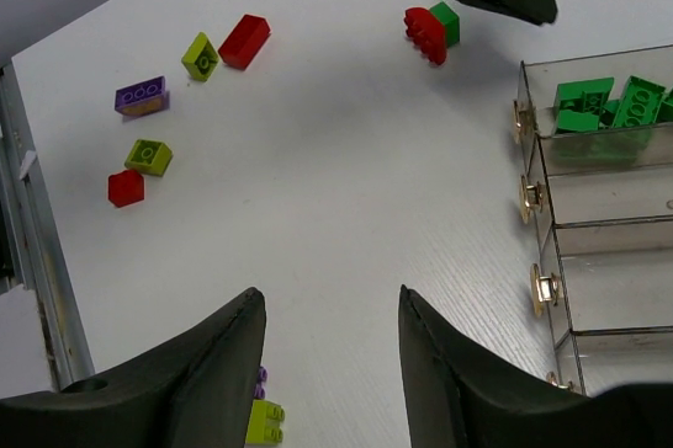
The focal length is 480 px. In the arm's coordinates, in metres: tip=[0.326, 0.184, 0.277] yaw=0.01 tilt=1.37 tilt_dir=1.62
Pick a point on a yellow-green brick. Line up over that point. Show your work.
Yellow-green brick: at (268, 414)
Where the gripper would land: (407, 417)
Offset right in the picture ≈ -0.106 m
Offset up in the picture ≈ 0.001 m
Picture right, in the arm's axes = (cos(yaw), sin(yaw)) = (cos(0.01), sin(0.01)) = (1.000, 0.010)
Picture up, in the arm's axes = (-sin(yaw), cos(yaw)) = (-0.010, 1.000)
Move = offset right × picture right + offset up × picture up = -0.106 × (1.000, 0.010) + 0.001 × (-0.010, 1.000) = (-0.106, 0.000) m
Goal = tip + move = (0.326, 0.184) + (-0.106, 0.000) = (0.220, 0.184) m
Distance to move = √((-0.106)² + 0.000²) = 0.106 m
Lined up before the move (within 0.02 m)? 0.106 ≥ 0.02, so no
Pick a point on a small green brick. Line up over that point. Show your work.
Small green brick: at (149, 158)
Where the gripper would land: (407, 417)
Offset right in the picture ≈ -0.268 m
Offset up in the picture ≈ 0.272 m
Picture right, in the arm's axes = (cos(yaw), sin(yaw)) = (cos(0.01), sin(0.01)) = (1.000, 0.010)
Picture up, in the arm's axes = (-sin(yaw), cos(yaw)) = (-0.010, 1.000)
Move = offset right × picture right + offset up × picture up = -0.268 × (1.000, 0.010) + 0.272 × (-0.010, 1.000) = (-0.271, 0.269) m
Goal = tip + move = (0.326, 0.184) + (-0.271, 0.269) = (0.055, 0.453) m
Distance to move = √((-0.271)² + 0.269²) = 0.382 m
Lined up before the move (within 0.02 m)? 0.382 ≥ 0.02, so no
